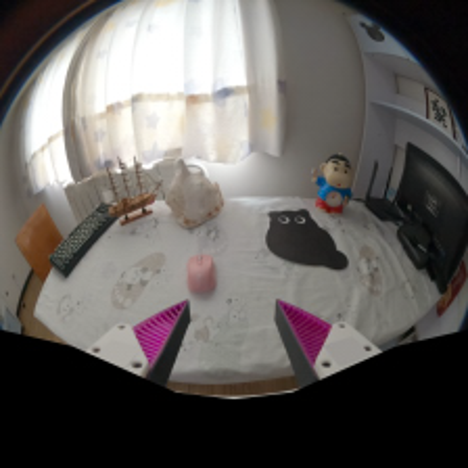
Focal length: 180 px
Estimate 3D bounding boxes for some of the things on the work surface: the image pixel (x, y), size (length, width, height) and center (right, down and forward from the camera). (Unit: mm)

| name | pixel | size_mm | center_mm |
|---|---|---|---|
| pink computer mouse | [201, 276] | [88, 59, 34] | [-74, 88, 407] |

